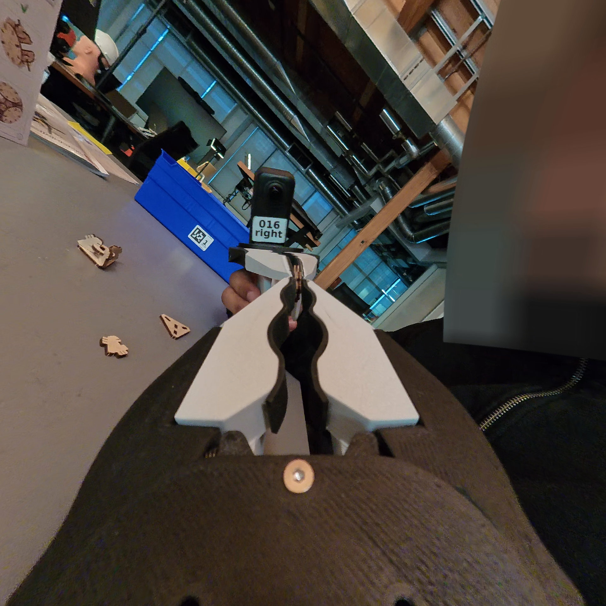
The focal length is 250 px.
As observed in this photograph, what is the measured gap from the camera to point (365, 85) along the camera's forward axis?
3350 mm

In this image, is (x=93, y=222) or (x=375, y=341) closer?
(x=375, y=341)

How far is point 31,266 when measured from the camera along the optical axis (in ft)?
0.537

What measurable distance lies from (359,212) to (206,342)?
518.7 centimetres

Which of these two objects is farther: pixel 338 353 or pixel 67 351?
pixel 67 351

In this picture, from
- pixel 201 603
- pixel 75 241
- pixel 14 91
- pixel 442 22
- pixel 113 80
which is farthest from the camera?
pixel 113 80

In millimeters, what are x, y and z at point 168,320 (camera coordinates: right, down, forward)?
(-122, 16, 230)

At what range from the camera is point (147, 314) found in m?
0.221

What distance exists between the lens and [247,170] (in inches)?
64.78

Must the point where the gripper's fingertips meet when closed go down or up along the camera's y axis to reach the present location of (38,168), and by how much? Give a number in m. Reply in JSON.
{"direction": "up", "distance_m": 0.133}

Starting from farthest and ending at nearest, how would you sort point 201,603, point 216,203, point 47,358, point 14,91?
1. point 216,203
2. point 14,91
3. point 47,358
4. point 201,603

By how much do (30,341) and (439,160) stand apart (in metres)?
3.577

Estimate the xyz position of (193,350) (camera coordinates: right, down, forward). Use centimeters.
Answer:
(-3.6, 1.6, 8.4)

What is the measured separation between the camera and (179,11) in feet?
15.787

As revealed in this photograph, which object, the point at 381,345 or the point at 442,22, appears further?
the point at 442,22

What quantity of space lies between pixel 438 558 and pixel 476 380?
0.268m

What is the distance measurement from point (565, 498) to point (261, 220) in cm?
32.9

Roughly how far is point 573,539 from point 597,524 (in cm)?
1.5

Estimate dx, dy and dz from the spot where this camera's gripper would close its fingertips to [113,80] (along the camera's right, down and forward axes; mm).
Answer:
(-2756, -3223, 3538)

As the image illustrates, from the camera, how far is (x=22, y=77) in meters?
0.267

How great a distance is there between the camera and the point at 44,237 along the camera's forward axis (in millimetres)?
196

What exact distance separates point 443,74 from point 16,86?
3717mm

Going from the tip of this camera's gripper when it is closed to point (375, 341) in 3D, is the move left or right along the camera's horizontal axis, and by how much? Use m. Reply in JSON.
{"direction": "right", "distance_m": 0.025}

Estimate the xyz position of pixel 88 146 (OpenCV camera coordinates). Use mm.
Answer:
(-431, -315, 512)

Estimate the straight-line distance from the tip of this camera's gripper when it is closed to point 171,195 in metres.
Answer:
0.433

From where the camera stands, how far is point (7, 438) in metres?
0.093

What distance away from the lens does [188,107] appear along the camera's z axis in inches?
194.73
